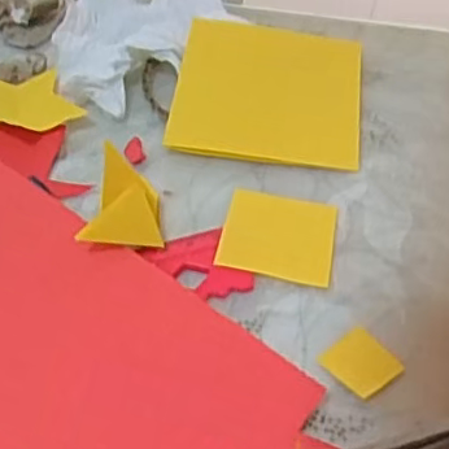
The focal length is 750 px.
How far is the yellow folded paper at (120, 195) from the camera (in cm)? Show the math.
Opposite edges: (110, 143), (110, 246)
Real span: about 3.9 cm
Apparent span = 246 - 143 = 103 px
Depth = focal length * real span / apparent span = 750 * 3.9 / 103 = 28.4 cm
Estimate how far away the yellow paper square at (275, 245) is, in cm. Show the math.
Opposite edges: (222, 227), (334, 250)
Real span: about 4.4 cm
Apparent span = sqrt((334 - 222)^2 + (250 - 227)^2) = 114 px
Depth = focal length * real span / apparent span = 750 * 4.4 / 114 = 28.9 cm
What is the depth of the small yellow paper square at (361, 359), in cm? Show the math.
Opposite edges: (335, 341), (385, 388)
Real span: about 2.3 cm
Apparent span = sqrt((385 - 335)^2 + (388 - 341)^2) = 69 px
Depth = focal length * real span / apparent span = 750 * 2.3 / 69 = 25.0 cm
